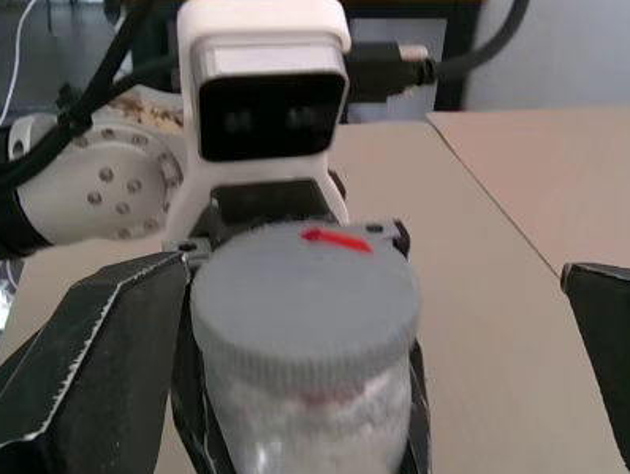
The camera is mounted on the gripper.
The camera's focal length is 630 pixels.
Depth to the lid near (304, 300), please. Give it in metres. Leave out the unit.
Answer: 0.123
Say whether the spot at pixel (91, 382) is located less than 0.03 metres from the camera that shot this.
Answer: No.
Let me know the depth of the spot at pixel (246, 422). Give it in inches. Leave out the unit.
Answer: 4.8
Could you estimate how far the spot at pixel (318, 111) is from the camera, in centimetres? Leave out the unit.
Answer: 17.7
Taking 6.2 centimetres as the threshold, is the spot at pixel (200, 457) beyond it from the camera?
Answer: Yes.
